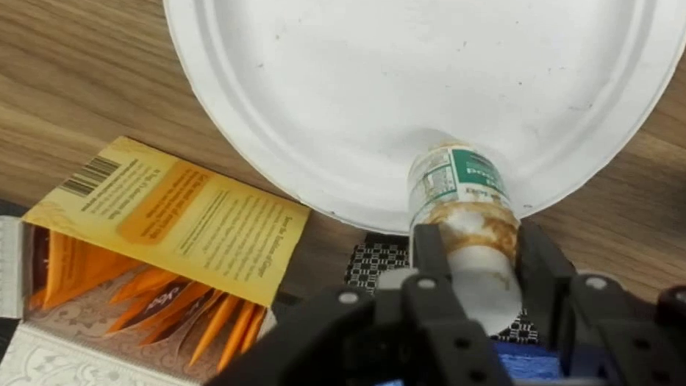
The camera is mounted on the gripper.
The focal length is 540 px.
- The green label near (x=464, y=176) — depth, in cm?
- approximately 19.7 cm
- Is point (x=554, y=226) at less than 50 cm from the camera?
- yes
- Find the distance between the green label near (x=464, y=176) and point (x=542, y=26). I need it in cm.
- approximately 8.5 cm
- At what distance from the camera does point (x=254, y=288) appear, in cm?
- approximately 24.1 cm
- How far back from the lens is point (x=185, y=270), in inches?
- approximately 9.3 in
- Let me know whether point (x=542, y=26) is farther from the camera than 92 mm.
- yes
